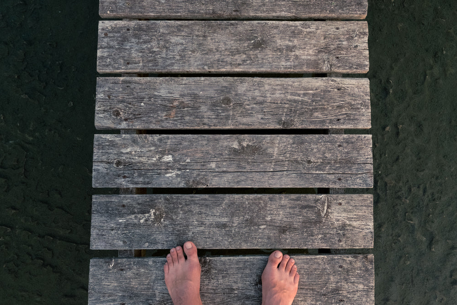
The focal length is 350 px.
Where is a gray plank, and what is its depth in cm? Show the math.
Location: (231, 162)
Edges: (94, 162), (371, 162)
Apparent size = 371 − 94 = 277 px
True size ≈ 78.0 cm
Depth = focal length × true size ÷ apparent size = 350 × 78.0 ÷ 277 = 98.6 cm
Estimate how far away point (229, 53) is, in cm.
99.2
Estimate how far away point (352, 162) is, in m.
0.98
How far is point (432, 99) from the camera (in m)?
1.22
